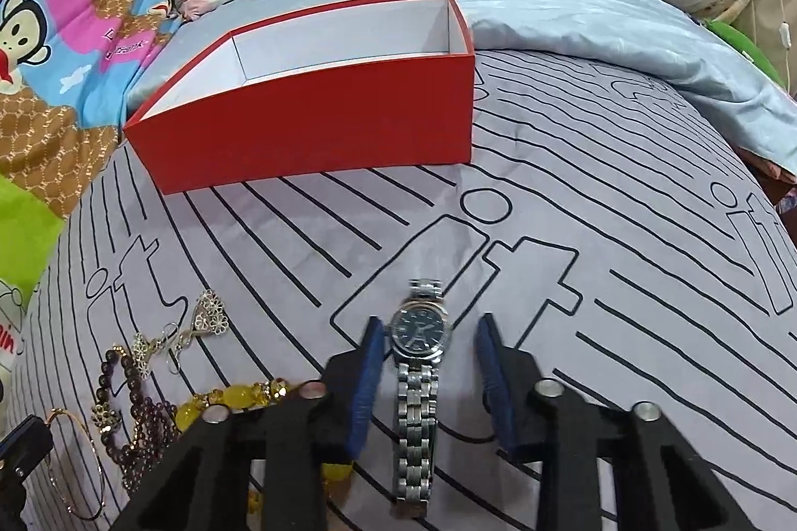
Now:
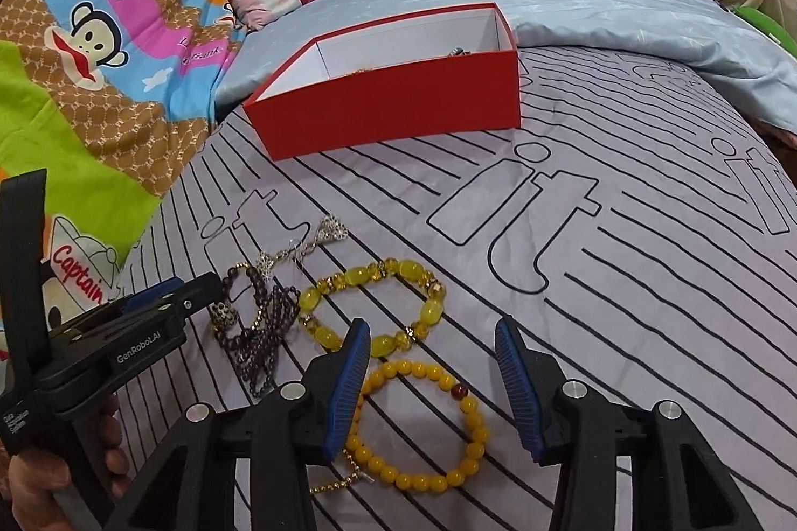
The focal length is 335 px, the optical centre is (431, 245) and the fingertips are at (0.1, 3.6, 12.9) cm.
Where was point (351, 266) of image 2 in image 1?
[233, 380]
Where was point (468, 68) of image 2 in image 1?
[411, 74]
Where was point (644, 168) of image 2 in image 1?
[635, 230]
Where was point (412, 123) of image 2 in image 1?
[328, 151]
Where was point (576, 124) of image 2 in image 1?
[546, 160]
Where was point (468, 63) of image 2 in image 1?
[411, 68]
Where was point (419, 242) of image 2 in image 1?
[320, 354]
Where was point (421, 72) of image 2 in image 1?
[353, 78]
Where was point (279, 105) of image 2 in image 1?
[173, 122]
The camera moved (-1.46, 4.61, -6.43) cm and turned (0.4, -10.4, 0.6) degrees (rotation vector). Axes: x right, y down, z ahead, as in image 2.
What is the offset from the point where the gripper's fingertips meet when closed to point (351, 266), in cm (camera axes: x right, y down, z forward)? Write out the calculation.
Match in image 1: (233, 380)
Lens distortion: too large to triangulate
Estimated depth: about 19.4 cm
Right of the camera: about -4.8 cm
Down from the camera: about 1.3 cm
From the fingertips = (right, down, depth) - fingertips = (-4.8, 1.3, 19.4) - (0.1, 3.6, 12.9) = (-4.9, -2.3, 6.5) cm
Would the fingertips close on that exact spot? no
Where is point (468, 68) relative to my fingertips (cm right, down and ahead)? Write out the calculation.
Match in image 1: (411, 74)
Lens distortion: too large to triangulate
Estimated depth: about 20.7 cm
Right of the camera: about 2.5 cm
Down from the camera: about -12.2 cm
From the fingertips = (right, down, depth) - fingertips = (2.5, -12.2, 20.7) - (0.1, 3.6, 12.9) = (2.4, -15.8, 7.8) cm
Would the fingertips close on that exact spot? no
